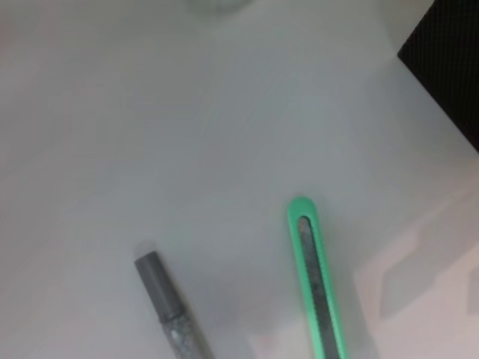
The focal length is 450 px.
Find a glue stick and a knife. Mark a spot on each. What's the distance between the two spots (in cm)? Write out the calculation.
Glue stick: at (171, 311), depth ≈ 21.5 cm
Knife: at (317, 277), depth ≈ 22.2 cm
Gap in the image plane ≈ 7.2 cm
Depth gap = 22.2 − 21.5 = 0.7 cm
Distance = √(gap in the image plane² + depth gap²) = √(7.2² + 0.7²) = 7.2 cm
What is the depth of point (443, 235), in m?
0.228
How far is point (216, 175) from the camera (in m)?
0.234
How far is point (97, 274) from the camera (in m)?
0.225
